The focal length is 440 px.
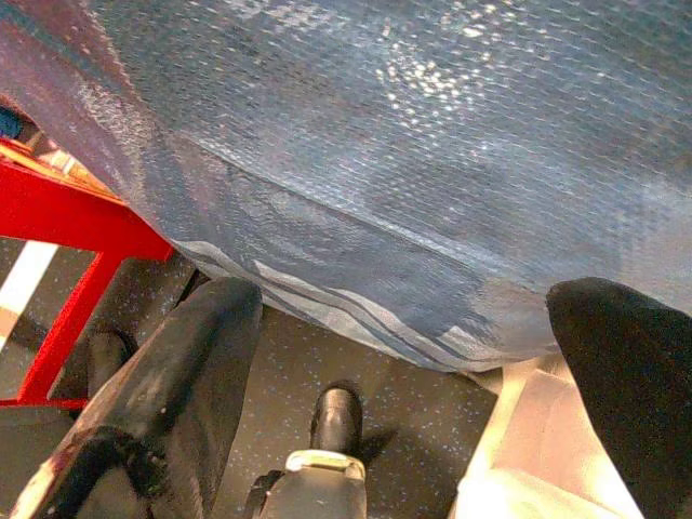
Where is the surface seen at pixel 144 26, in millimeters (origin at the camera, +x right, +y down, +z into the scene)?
(-61, -69, 131)

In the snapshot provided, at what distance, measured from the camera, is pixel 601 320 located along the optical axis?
0.080m

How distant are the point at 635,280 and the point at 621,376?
8.9cm

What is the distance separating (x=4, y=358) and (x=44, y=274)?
0.464 feet

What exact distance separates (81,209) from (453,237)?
1.512ft

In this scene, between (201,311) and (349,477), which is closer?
(201,311)

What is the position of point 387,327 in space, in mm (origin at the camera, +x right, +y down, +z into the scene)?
(28, 51, 304)

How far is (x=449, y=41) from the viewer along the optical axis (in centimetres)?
10.0

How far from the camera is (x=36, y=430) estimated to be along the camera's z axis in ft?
1.408

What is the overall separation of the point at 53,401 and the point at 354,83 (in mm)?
617

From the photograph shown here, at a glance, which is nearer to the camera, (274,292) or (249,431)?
(274,292)

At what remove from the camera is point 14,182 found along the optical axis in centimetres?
39.6

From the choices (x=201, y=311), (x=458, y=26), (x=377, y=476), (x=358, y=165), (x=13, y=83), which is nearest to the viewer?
(x=201, y=311)

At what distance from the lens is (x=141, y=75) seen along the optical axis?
0.495 feet

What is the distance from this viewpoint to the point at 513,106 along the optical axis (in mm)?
108

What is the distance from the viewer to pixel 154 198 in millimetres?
281

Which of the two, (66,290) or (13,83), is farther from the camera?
(66,290)

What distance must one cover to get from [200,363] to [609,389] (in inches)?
2.81

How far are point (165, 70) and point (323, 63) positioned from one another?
0.199 ft

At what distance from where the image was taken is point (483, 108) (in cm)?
11.1

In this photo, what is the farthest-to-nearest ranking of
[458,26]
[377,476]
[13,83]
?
[377,476]
[13,83]
[458,26]

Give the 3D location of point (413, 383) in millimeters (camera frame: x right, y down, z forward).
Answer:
(96, 186, 630)

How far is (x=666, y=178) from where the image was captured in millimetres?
112
